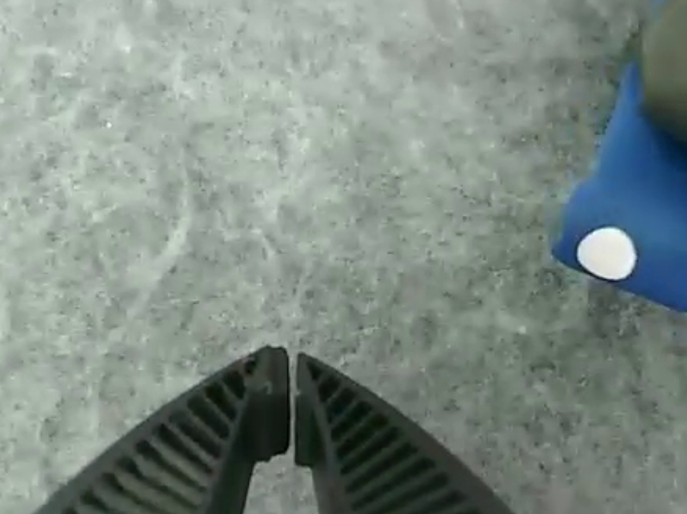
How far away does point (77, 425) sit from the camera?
14.2cm

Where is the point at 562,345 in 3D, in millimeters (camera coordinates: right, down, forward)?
(47, 19, 152)

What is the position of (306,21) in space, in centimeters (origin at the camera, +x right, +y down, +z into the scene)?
(-0.8, -5.3, 15.9)

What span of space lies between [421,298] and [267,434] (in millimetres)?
47

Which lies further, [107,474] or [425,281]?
[425,281]

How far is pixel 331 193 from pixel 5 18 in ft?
0.265

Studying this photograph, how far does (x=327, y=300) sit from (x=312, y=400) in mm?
34

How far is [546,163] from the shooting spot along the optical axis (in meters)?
0.158

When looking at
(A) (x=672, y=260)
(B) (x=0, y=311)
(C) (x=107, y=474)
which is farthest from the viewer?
(B) (x=0, y=311)

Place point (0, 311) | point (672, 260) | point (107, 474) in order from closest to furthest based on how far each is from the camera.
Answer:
point (107, 474) → point (672, 260) → point (0, 311)

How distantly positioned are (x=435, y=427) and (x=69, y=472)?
7.4 cm

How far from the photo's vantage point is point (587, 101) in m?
0.161

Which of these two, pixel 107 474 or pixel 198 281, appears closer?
pixel 107 474

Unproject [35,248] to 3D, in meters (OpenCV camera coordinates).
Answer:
(-0.064, -0.002, 0.147)

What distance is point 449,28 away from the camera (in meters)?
0.162

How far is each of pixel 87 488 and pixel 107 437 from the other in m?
0.051

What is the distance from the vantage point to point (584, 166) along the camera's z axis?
0.158 metres

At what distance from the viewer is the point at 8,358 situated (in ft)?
0.469

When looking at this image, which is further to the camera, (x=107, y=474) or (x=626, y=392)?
(x=626, y=392)

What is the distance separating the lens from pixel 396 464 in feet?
0.336

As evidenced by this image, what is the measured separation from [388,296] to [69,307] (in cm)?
6.6

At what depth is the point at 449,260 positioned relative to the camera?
153mm

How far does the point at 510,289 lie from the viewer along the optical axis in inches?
6.01
